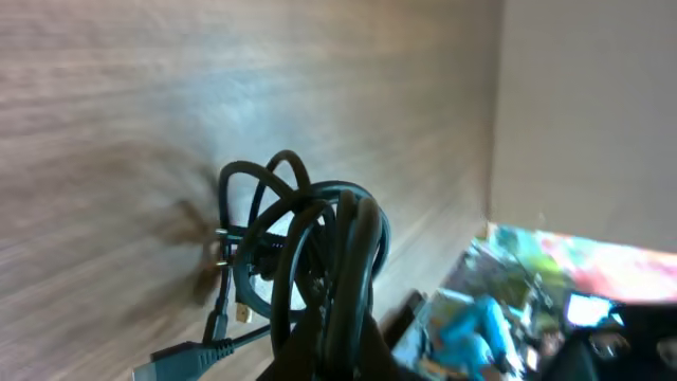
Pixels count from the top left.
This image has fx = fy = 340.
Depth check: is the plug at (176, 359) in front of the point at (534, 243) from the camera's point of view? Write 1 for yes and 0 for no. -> 1
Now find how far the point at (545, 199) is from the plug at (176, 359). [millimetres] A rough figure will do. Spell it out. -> seven hundred seventy millimetres
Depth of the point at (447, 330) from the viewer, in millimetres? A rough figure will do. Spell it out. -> one thousand six hundred seventy-eight millimetres
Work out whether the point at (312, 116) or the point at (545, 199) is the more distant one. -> the point at (545, 199)
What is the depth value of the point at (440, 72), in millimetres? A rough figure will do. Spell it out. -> four hundred sixty-five millimetres
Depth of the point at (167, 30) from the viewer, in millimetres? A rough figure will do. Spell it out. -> one hundred eighty-one millimetres
